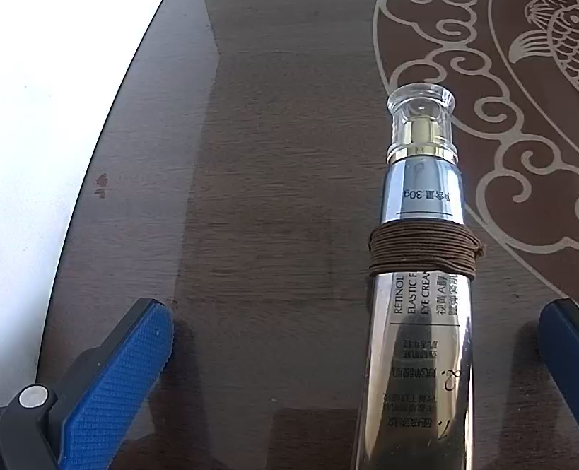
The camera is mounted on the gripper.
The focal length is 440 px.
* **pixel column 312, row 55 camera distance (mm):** 187
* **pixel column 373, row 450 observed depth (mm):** 87
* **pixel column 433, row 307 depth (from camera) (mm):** 96
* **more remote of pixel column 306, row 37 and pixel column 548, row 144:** pixel column 306, row 37
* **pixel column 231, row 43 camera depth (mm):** 199
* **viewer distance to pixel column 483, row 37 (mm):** 181
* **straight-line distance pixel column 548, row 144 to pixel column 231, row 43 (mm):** 155
